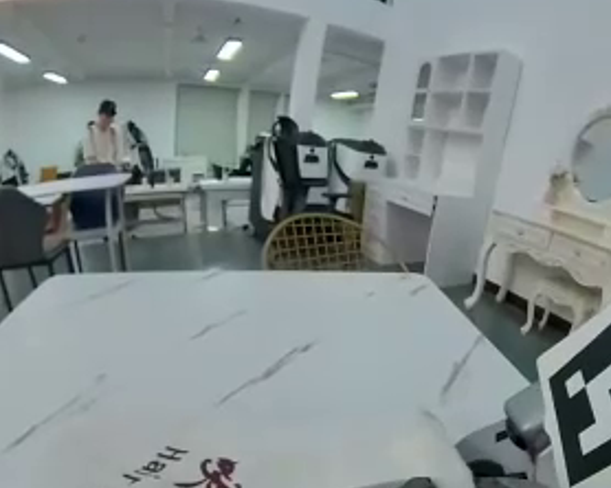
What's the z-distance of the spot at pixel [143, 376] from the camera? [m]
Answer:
Approx. 0.35 m.
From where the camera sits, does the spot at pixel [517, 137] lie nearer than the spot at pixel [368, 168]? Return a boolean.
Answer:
True
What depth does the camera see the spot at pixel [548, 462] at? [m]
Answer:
Approx. 0.09 m.
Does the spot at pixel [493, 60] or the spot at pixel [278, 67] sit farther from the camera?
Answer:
The spot at pixel [278, 67].
